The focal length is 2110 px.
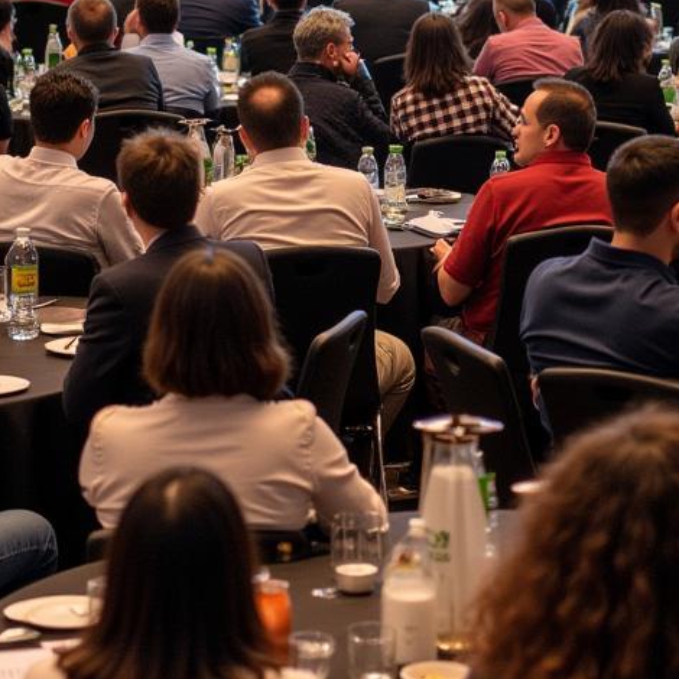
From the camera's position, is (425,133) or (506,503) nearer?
(506,503)

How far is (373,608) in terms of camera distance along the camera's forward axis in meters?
3.48

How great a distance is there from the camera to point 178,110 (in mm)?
9333

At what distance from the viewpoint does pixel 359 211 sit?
19.5 feet

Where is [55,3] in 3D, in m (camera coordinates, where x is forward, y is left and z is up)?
(12.82, 1.74, 2.05)

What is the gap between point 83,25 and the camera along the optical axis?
8.72 m

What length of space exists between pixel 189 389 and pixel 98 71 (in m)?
5.33

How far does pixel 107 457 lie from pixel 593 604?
148cm

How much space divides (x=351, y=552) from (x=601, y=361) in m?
0.97

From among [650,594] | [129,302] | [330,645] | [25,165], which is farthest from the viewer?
[25,165]

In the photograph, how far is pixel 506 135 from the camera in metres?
8.08

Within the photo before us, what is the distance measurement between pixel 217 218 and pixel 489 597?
372 cm

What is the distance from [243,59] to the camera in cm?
1010

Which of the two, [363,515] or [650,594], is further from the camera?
[363,515]

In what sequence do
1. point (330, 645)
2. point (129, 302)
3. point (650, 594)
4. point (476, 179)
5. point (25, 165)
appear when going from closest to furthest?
point (650, 594) < point (330, 645) < point (129, 302) < point (25, 165) < point (476, 179)

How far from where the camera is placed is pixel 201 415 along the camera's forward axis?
3.52 m

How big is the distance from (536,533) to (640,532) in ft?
0.40

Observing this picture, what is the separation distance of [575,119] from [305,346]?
1.02 metres

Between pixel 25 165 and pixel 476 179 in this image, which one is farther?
pixel 476 179

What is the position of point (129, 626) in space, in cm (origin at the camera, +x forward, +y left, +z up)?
(246, 24, -33)

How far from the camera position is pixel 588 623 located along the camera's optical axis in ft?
7.44

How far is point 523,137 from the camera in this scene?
19.8ft

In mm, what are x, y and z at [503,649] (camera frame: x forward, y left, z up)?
(2332, -179, -336)
